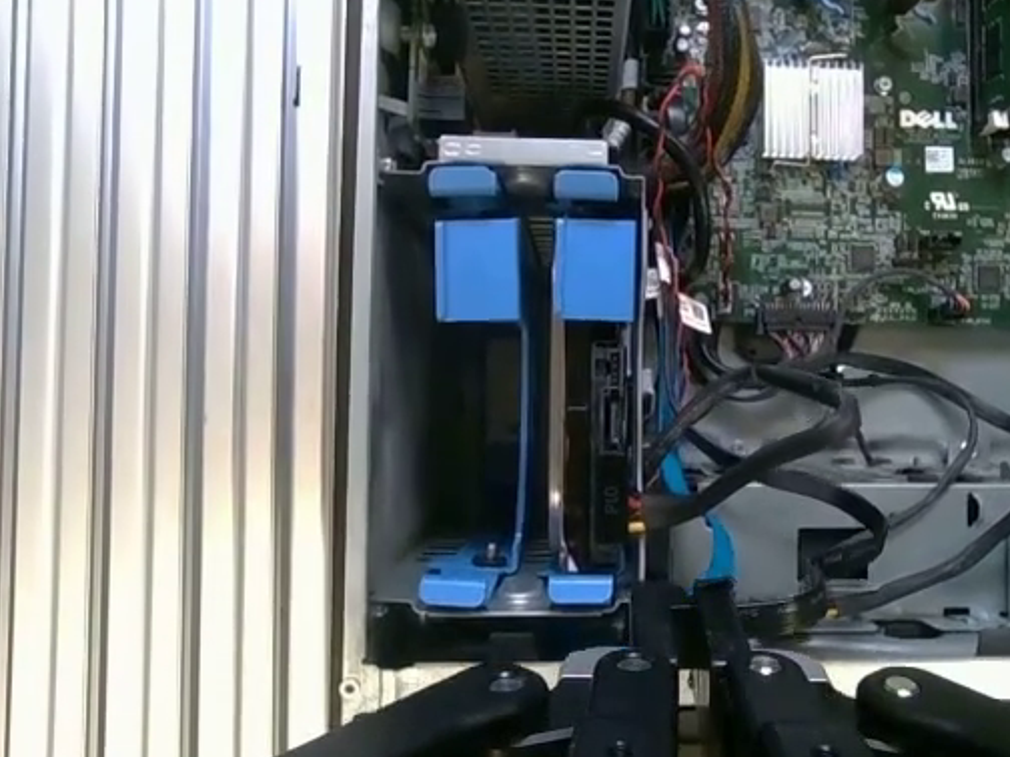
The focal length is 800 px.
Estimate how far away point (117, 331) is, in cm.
34.1
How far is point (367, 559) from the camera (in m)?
0.192
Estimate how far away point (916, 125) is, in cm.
35.3
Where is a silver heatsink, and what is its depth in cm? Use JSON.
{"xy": [814, 101], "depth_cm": 34.4}
